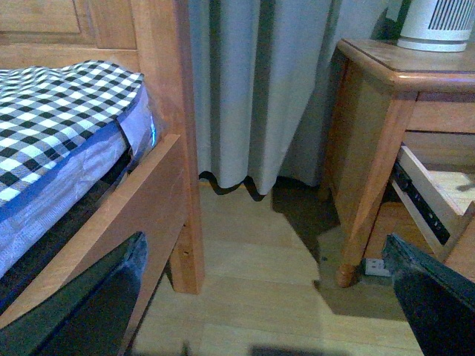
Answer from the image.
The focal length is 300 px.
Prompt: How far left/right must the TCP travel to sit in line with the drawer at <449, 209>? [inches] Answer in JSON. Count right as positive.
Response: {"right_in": 9.6}

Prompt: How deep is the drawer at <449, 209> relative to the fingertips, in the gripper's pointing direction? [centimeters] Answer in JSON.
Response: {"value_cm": 20.8}

